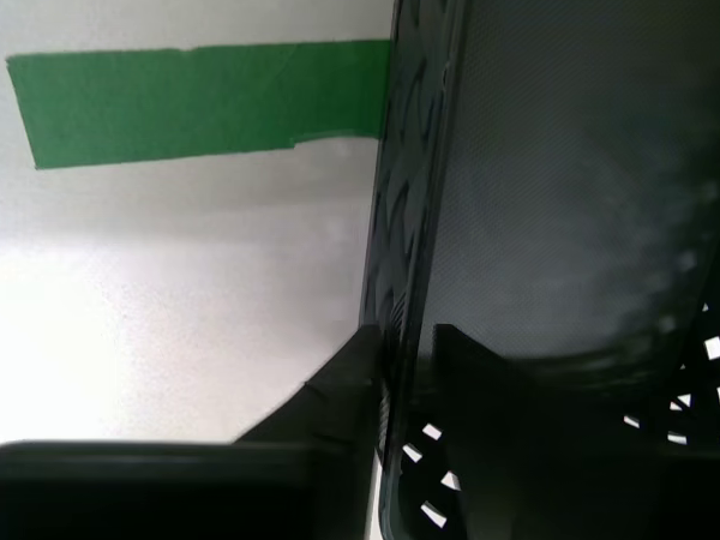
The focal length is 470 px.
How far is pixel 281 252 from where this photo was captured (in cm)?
12.9

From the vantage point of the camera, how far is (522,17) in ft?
0.385

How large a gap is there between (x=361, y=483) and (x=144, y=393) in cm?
9.3

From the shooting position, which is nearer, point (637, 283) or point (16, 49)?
point (16, 49)

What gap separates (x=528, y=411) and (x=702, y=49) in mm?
125

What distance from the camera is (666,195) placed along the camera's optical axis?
0.141 metres

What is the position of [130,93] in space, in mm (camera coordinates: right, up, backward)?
(-54, 42, -109)

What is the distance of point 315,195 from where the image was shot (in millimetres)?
125

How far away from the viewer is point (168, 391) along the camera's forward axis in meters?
0.136

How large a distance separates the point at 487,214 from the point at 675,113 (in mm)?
61

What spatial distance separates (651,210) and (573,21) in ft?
0.201

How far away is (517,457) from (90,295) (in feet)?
0.366

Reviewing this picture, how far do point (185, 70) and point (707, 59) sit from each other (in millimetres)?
140

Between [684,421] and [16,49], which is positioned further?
[684,421]

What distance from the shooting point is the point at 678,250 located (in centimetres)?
14.7

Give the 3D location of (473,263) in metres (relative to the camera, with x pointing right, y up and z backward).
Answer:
(0.033, 0.002, -0.137)

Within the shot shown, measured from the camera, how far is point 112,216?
0.118 m

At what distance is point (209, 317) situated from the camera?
0.429ft

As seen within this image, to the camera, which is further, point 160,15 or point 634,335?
point 634,335

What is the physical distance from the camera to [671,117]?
13.3cm

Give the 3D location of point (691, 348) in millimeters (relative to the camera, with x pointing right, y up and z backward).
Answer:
(109, -26, -153)
